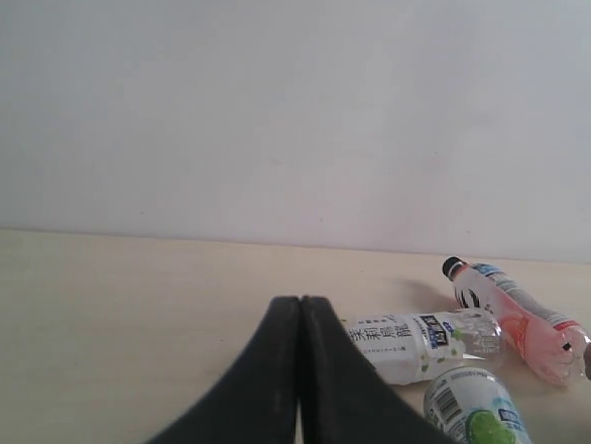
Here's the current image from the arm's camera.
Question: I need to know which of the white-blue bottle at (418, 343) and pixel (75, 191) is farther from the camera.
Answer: Pixel (75, 191)

